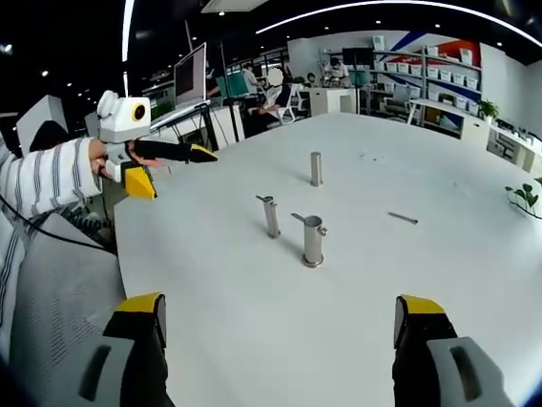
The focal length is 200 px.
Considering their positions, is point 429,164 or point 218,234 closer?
point 218,234

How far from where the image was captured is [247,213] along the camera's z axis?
0.351 metres

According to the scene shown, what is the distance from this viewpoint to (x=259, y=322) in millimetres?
185

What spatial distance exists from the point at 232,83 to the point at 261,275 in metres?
1.985

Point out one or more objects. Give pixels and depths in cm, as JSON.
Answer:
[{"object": "thicker pin", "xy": [312, 241], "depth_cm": 21.7}, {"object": "loose cotter pin", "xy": [404, 219], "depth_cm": 27.5}]

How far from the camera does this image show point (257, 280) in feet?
0.760

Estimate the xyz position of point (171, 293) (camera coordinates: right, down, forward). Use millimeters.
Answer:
(-132, 118, 225)

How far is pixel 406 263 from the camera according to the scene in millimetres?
210

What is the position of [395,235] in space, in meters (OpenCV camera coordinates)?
(0.181, 0.045, 0.252)

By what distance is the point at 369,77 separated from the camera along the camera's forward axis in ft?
14.057

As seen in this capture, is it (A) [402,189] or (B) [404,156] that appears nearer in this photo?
(A) [402,189]

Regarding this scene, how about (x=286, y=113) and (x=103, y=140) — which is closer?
(x=103, y=140)

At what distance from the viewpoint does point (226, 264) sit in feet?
0.851

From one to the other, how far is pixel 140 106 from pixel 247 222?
24.9 centimetres

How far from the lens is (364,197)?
34.1cm

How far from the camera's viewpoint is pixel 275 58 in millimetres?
4991

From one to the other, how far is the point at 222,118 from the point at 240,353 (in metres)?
2.220

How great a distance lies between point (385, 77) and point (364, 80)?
134.0 cm
